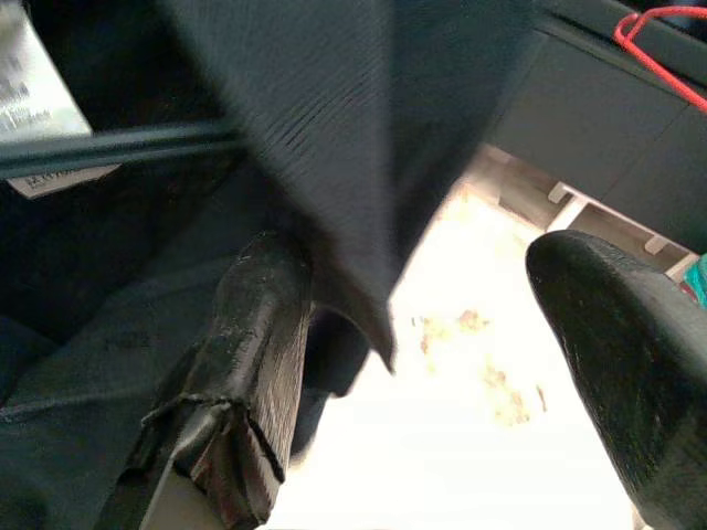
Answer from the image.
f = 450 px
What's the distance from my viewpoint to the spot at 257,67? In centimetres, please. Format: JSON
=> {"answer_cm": 7.4}
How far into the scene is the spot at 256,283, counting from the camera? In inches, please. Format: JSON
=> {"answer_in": 2.8}
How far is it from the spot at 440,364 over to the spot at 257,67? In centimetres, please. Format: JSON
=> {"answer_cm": 94.5}
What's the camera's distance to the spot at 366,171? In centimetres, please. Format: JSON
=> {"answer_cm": 7.3}
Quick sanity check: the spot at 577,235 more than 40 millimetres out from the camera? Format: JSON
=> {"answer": true}
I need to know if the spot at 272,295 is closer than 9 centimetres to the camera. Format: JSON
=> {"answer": true}
